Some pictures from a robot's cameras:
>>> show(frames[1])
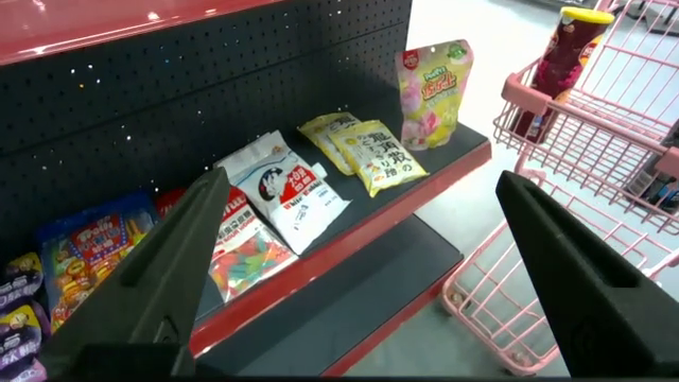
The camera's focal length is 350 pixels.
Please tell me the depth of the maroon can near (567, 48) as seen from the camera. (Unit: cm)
47.9 cm

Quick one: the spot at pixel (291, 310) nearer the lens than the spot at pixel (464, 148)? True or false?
false

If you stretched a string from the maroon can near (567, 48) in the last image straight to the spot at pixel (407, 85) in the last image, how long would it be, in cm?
23.9 cm

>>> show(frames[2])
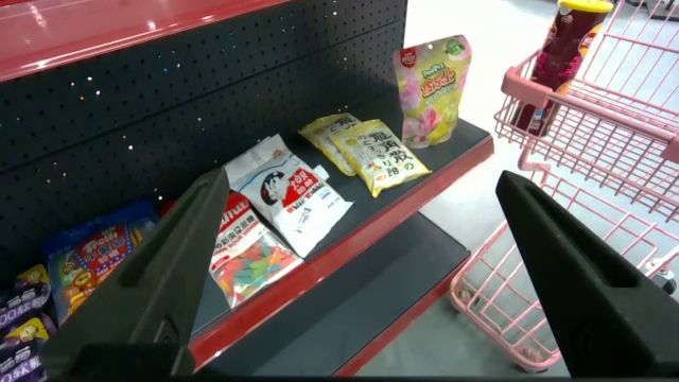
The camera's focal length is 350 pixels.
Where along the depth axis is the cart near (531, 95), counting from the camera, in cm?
47.9 cm

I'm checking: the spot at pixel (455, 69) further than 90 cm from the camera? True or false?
false

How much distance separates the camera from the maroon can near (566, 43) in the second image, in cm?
47.5 cm

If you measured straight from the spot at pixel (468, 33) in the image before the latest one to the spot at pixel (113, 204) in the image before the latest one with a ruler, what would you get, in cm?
264.6 cm

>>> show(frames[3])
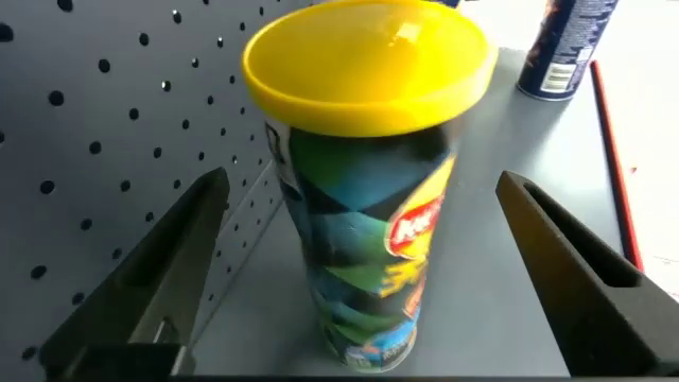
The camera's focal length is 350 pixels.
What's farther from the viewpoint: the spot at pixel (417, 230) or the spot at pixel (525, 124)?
the spot at pixel (525, 124)

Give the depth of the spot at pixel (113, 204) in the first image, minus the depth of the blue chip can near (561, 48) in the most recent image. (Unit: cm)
18.2 cm

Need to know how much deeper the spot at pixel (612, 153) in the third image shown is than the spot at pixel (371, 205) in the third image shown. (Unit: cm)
22.7 cm

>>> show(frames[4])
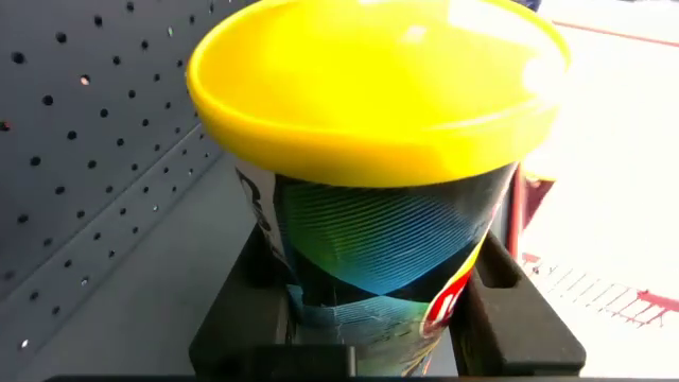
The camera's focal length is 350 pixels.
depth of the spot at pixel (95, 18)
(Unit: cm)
19.4 cm

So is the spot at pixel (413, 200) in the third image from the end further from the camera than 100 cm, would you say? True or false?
false

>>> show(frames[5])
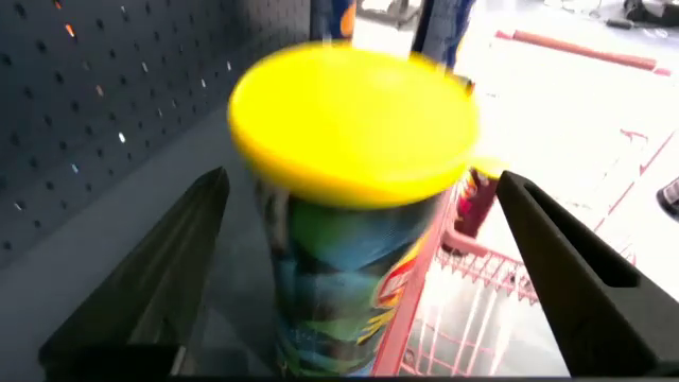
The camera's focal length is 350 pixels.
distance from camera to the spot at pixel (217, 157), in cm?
37.9 cm

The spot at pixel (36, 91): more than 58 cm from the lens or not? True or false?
false

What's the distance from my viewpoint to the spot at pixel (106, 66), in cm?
28.7 cm

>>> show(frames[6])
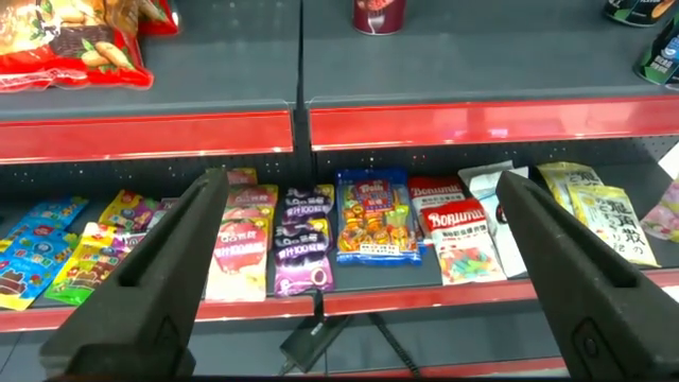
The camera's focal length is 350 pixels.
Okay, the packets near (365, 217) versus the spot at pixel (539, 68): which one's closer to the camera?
the spot at pixel (539, 68)

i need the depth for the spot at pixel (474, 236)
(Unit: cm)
63.6 cm

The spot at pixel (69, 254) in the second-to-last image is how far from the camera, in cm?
28.4 cm

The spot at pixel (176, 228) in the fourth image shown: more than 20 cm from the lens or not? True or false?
true

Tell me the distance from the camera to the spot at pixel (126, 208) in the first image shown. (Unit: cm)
54.3 cm

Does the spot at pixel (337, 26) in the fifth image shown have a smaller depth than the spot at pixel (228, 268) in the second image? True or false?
true

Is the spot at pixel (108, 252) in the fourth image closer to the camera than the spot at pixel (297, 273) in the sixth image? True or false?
true

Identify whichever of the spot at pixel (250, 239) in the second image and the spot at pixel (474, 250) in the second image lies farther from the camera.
the spot at pixel (474, 250) in the second image

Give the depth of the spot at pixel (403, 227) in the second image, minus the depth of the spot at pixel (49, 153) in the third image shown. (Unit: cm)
85.3 cm

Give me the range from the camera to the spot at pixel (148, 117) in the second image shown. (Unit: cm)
52.6 cm

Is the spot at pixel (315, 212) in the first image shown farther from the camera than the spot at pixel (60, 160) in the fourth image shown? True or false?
true

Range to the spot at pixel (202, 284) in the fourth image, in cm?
26.4 cm

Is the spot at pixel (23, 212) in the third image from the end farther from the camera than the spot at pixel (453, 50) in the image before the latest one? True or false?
false

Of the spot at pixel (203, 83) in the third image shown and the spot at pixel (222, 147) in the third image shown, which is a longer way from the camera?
the spot at pixel (222, 147) in the third image shown

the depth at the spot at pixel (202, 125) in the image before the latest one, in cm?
40.6 cm

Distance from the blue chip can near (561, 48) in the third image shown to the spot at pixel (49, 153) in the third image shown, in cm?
44.8 cm

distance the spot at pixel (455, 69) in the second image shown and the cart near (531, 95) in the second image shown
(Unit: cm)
18.5 cm

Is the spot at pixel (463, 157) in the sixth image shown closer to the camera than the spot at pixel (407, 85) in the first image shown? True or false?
false

